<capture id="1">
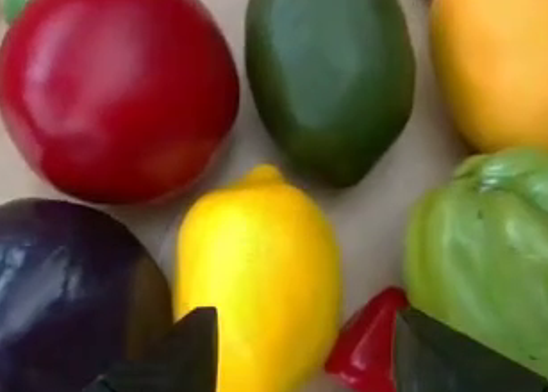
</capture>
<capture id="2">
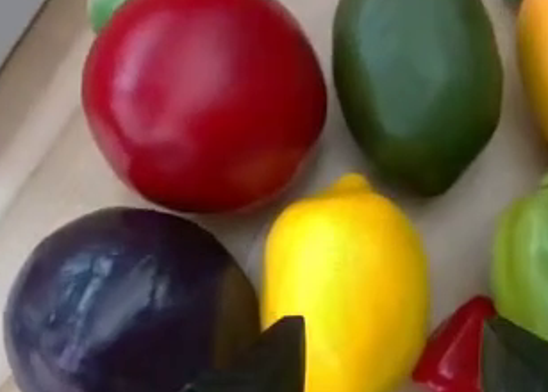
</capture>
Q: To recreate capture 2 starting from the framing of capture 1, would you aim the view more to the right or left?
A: Left.
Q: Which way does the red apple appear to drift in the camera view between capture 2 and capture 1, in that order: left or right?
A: Left.
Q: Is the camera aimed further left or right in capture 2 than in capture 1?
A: Left.
